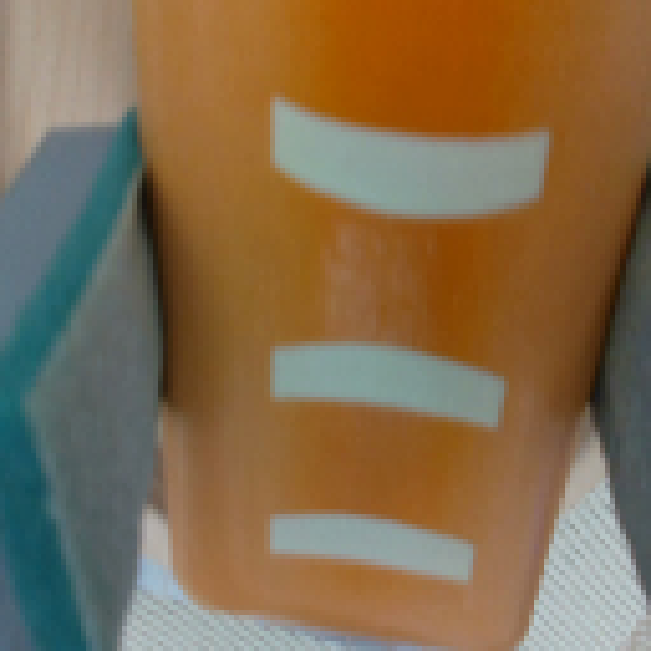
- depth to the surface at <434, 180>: 5.7 centimetres
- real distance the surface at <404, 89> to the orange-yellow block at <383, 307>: 1.6 centimetres
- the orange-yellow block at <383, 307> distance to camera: 6.2 centimetres
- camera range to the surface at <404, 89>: 5.4 centimetres
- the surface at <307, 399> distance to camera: 6.7 centimetres
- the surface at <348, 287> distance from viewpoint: 6.2 centimetres
